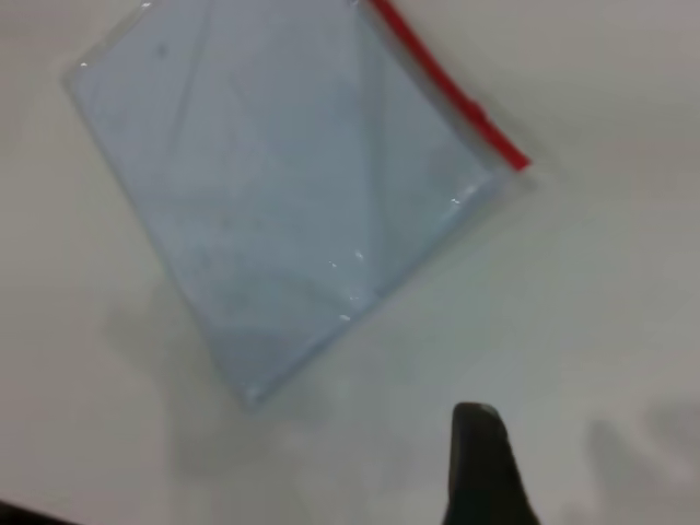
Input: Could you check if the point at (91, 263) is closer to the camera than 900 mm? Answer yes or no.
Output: Yes
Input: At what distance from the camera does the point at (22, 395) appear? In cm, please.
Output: 49.6 cm
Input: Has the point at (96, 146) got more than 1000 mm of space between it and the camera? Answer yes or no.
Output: No
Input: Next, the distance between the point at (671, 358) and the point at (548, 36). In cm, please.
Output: 20.4 cm
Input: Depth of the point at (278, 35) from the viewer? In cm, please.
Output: 47.7 cm
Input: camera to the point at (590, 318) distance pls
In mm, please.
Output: 366 mm
